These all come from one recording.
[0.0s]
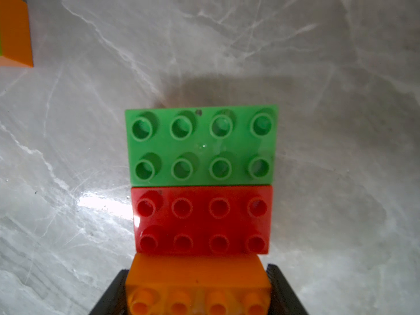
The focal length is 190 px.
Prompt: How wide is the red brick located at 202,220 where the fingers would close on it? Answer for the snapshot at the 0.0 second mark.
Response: 3.1 centimeters, roughly.

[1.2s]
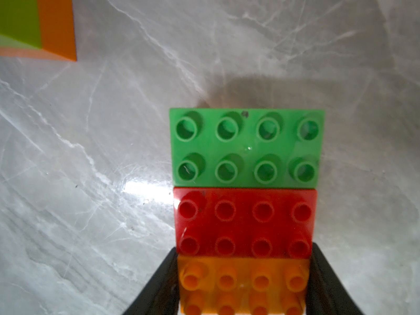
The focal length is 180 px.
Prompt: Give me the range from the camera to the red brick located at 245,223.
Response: Estimated at 7.7 centimeters.

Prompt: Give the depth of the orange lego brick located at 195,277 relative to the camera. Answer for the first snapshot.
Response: I'd estimate 8.4 centimeters.

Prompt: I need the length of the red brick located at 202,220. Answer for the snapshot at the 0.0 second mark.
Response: Maybe 6.1 centimeters.

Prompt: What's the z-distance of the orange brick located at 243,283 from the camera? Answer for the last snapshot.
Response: 8.1 centimeters.

